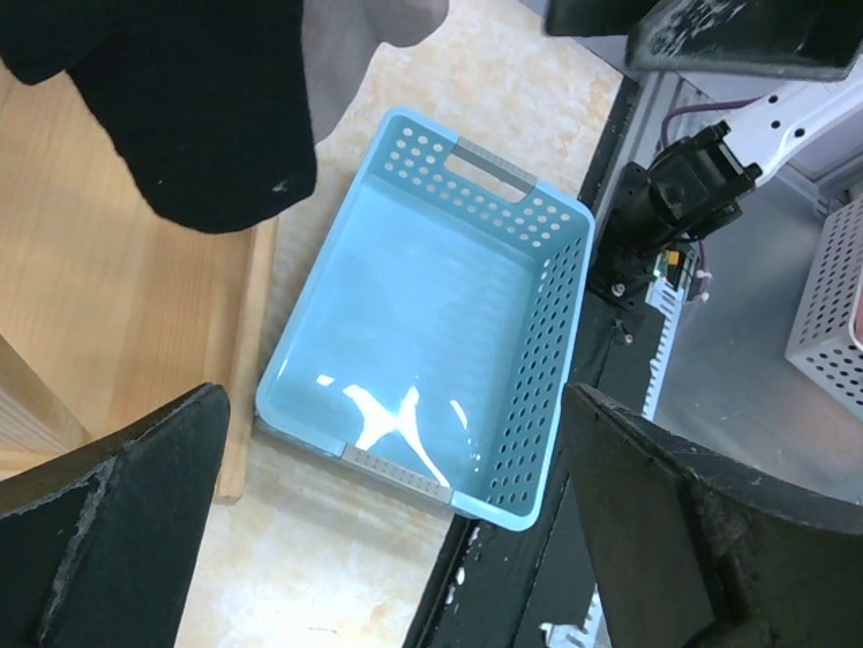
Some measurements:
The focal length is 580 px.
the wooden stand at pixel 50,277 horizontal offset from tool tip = 25.0 centimetres left
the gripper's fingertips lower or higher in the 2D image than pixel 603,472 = higher
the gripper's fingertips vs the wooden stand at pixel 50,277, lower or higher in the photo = lower
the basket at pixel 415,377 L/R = right
